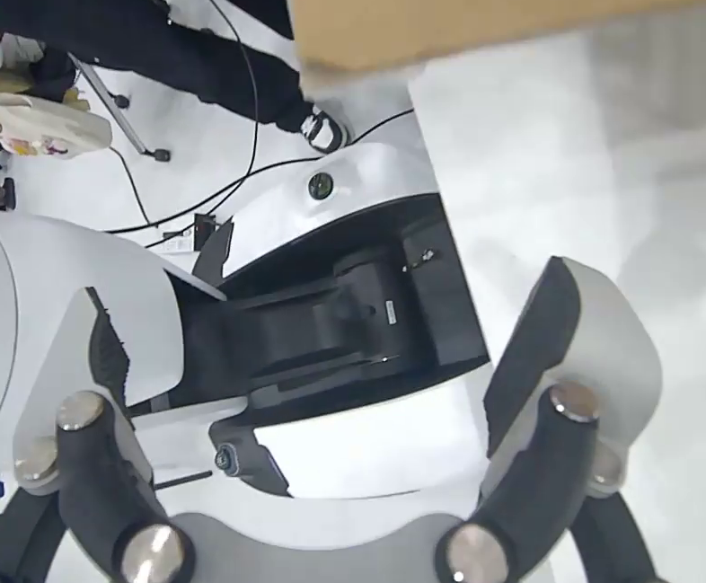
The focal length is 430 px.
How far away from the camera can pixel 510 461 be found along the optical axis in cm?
7.5

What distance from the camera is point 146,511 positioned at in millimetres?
69

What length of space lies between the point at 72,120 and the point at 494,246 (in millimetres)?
1647

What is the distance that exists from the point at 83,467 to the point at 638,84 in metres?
0.299

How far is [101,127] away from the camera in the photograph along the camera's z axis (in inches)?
59.75

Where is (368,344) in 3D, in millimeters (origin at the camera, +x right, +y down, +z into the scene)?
(17, 112, 810)

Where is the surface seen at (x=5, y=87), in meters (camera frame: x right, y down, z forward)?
(-1.114, -0.631, 1.242)

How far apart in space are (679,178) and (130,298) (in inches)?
17.58

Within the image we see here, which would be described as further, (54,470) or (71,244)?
(71,244)

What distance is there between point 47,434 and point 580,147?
0.925 ft

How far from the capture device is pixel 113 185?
1883 millimetres

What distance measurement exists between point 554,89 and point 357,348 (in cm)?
61.4

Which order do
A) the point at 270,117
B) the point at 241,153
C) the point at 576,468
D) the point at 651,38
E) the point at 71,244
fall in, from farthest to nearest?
the point at 241,153
the point at 270,117
the point at 71,244
the point at 651,38
the point at 576,468

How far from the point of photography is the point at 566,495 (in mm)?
68

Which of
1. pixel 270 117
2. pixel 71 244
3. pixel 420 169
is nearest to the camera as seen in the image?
pixel 71 244

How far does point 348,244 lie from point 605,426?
2.391 ft

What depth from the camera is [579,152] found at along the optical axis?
257 mm

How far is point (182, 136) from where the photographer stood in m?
1.647

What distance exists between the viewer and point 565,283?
9.2 cm

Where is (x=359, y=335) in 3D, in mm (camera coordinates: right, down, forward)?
(1, 97, 820)

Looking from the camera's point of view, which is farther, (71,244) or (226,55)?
(226,55)

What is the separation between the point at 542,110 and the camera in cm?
26.7

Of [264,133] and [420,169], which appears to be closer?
[420,169]
